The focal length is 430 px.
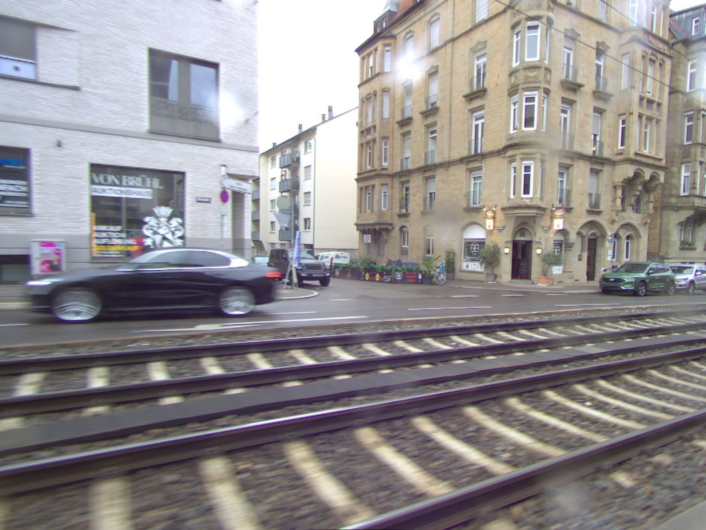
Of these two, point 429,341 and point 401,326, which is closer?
point 429,341

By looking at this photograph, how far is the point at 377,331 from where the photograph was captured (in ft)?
25.0

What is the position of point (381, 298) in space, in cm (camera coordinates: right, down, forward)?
(92, 105, 1401)

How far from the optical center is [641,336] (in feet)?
26.4

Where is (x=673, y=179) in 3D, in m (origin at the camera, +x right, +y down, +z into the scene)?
(23.25, -5.99, 31.16)

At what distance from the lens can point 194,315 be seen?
368 inches

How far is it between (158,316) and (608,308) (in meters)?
12.0

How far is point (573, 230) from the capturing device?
2598cm

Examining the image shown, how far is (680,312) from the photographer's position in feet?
41.7

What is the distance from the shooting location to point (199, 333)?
6820mm

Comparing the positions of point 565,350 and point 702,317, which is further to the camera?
point 702,317

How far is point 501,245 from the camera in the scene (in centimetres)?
2462

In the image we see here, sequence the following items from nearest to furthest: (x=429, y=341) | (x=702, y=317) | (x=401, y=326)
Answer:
(x=429, y=341) → (x=401, y=326) → (x=702, y=317)

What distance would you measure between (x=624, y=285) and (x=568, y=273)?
489cm

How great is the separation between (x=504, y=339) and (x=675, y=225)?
1256 inches

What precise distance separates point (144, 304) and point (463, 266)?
21422 mm

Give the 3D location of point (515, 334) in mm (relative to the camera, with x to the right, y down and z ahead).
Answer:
(3304, 1347, 8767)

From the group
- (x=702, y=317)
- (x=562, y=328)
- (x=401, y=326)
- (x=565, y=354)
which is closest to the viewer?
(x=565, y=354)

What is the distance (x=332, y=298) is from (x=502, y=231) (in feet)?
47.4

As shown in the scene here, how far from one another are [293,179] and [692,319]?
43.6m

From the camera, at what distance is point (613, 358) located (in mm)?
6384

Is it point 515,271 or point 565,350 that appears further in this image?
point 515,271

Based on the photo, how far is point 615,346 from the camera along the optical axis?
23.6ft
